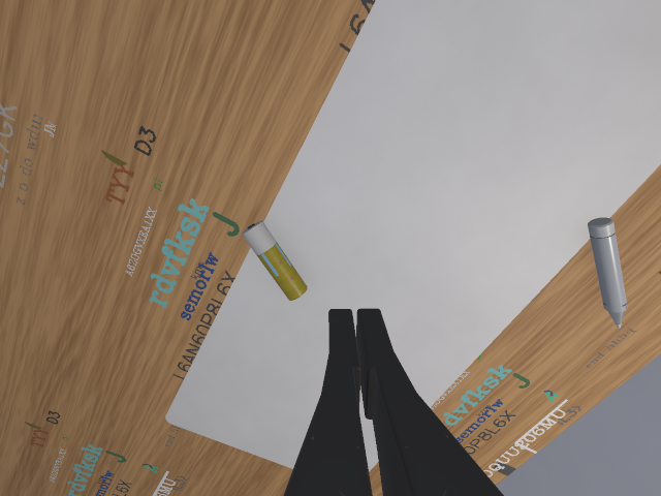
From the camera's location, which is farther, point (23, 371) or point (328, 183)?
point (23, 371)

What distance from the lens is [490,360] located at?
25.9cm

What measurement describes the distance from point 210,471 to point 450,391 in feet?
0.941

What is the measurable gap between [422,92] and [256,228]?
14.7 cm

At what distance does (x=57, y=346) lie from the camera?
0.253 m

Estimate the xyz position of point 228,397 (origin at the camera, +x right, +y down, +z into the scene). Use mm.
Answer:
(-102, 150, 274)

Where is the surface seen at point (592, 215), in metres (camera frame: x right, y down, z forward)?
(0.202, -0.025, 0.210)

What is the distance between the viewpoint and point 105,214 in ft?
0.690

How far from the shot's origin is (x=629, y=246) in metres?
0.220

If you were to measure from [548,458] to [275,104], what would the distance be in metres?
0.607

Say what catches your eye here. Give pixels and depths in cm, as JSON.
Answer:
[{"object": "marker", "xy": [608, 267], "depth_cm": 21.1}, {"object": "battery", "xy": [275, 260], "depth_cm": 20.4}]

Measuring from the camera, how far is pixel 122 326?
0.245 meters

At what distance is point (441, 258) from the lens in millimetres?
222

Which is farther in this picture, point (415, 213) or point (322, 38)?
point (415, 213)

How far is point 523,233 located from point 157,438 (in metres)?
0.412

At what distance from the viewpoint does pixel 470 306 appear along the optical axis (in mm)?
238

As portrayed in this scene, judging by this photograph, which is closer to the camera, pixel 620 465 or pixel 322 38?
pixel 322 38

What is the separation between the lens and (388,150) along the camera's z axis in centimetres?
19.4
